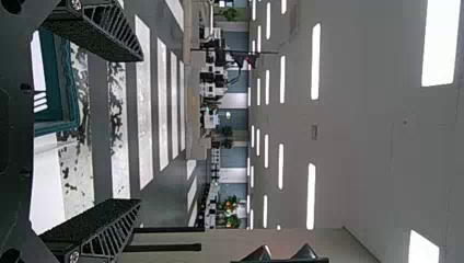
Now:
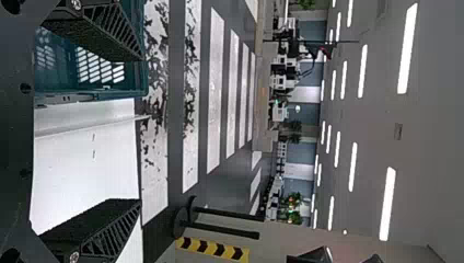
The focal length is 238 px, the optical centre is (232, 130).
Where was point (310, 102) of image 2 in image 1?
[239, 108]
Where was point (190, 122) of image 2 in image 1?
[118, 136]
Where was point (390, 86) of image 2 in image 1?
[305, 92]
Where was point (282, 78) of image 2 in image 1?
[212, 86]
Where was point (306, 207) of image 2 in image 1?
[243, 209]
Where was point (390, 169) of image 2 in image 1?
[310, 165]
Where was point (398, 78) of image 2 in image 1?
[311, 85]
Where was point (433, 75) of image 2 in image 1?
[336, 83]
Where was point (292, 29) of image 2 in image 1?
[218, 38]
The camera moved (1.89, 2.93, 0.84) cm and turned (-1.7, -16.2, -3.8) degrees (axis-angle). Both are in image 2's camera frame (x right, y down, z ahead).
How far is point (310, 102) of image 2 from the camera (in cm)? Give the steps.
Same point in image 1: (239, 108)
Lens distortion: small
Corrected for the turn = (239, 108) rotated by (1.7, 16.2, 3.8) degrees = (311, 102)
Disparity in x = 311 - 310 = 1 px, too small to triangulate
Estimated depth ~ 1326.3 cm
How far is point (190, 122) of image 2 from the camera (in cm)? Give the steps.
Same point in image 1: (118, 136)
Lens distortion: small
Corrected for the turn = (118, 136) rotated by (1.7, 16.2, 3.8) degrees = (193, 124)
Disparity in x = 193 - 190 = 3 px, too small to triangulate
Estimated depth ~ 271.4 cm
